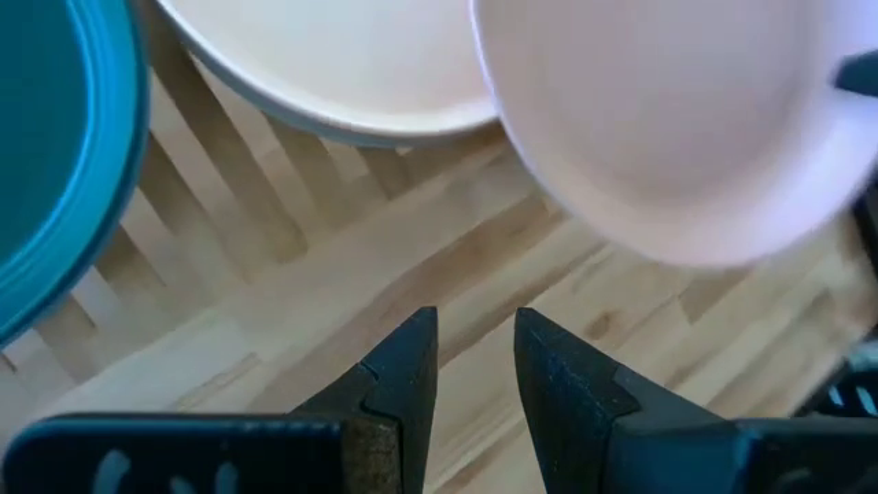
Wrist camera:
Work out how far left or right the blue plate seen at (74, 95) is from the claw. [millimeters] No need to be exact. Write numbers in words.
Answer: left one hundred twenty-five millimetres
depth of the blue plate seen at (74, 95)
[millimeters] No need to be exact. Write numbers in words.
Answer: one hundred thirty-seven millimetres
